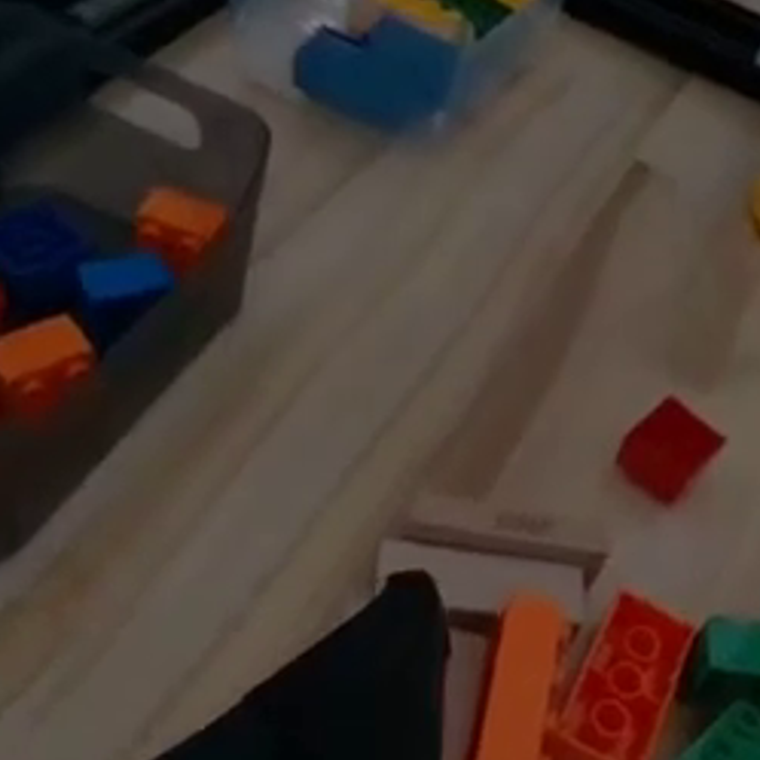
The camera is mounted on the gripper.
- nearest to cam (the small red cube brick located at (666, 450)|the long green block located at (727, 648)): long green block
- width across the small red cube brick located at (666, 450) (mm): 31
